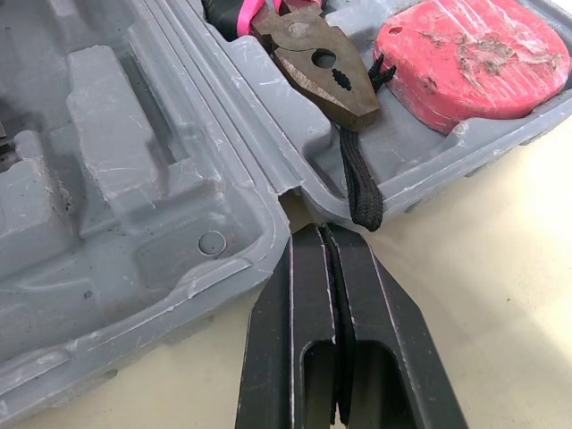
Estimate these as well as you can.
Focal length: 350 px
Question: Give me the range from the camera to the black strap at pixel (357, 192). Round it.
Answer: 0.09 m

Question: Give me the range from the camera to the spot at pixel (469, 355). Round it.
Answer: 0.10 m

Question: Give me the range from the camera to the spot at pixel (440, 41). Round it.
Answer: 0.11 m

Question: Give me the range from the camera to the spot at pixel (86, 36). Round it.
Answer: 0.15 m

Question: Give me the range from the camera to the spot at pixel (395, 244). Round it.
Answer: 0.12 m

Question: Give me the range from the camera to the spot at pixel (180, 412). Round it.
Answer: 0.10 m

